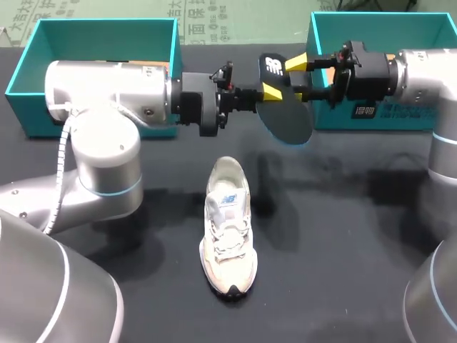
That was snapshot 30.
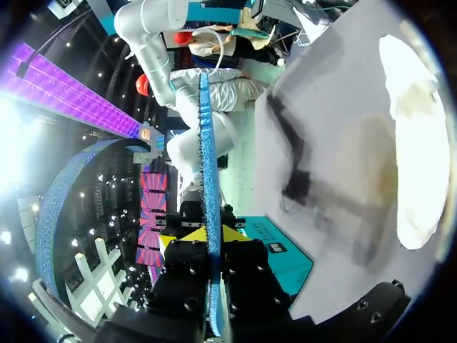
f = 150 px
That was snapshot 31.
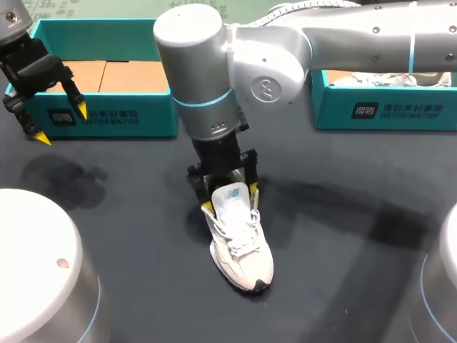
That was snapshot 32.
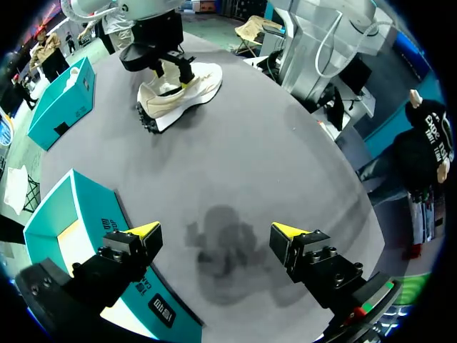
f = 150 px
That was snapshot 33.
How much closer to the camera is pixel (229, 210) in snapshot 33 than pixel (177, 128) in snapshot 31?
230.7 inches

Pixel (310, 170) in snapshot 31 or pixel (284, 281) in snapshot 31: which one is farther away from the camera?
pixel (310, 170) in snapshot 31

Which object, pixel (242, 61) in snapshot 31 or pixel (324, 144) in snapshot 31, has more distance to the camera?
pixel (242, 61) in snapshot 31

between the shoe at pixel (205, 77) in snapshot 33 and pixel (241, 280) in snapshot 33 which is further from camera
the shoe at pixel (205, 77) in snapshot 33

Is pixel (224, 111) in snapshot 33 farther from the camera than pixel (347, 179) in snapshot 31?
yes

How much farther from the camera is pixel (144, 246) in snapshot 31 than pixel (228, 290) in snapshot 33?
211.3 inches

